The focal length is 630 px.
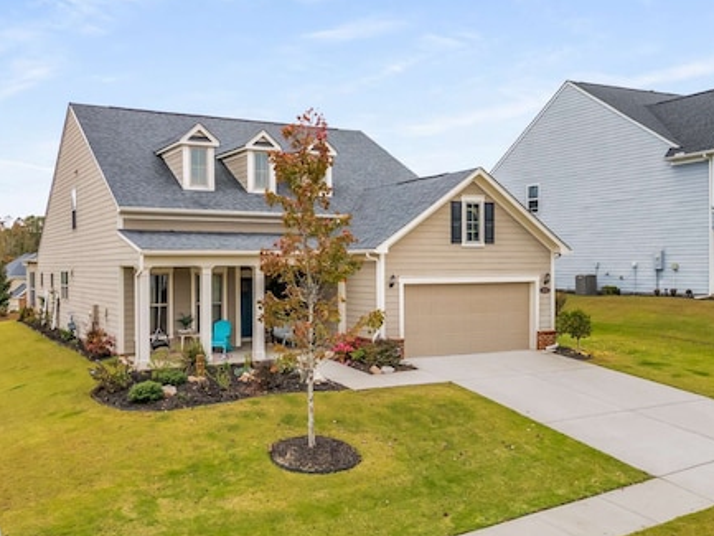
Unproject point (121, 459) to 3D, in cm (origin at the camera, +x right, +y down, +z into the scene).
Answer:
(-392, 318, 1013)

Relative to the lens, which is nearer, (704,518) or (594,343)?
(704,518)

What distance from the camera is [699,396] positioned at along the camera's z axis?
50.3ft

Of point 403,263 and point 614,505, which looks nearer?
point 614,505

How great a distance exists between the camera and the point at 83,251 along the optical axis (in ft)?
72.1

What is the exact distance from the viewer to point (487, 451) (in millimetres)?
11238

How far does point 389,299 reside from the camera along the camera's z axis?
18101 mm

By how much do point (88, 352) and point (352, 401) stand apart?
379 inches

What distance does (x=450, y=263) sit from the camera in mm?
19220

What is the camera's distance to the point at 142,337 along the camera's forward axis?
16179mm

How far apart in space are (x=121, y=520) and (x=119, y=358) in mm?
9819

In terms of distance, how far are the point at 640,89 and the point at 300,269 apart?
3308 centimetres

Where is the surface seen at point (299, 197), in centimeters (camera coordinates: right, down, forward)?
(-98, -118, 1043)

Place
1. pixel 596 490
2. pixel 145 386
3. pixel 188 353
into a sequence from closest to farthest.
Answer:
pixel 596 490 → pixel 145 386 → pixel 188 353

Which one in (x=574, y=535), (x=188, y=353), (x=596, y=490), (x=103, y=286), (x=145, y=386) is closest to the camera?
(x=574, y=535)

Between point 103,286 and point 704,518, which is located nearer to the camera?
point 704,518

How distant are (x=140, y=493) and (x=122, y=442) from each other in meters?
2.23

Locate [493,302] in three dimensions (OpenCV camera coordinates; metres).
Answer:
(4.27, 1.10, 20.14)

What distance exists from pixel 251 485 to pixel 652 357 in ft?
48.6

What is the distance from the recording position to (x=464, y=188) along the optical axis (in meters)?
19.3

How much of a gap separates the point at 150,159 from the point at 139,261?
6.56 metres

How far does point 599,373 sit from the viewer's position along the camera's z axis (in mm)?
17202

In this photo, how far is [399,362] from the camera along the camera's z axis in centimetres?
1713
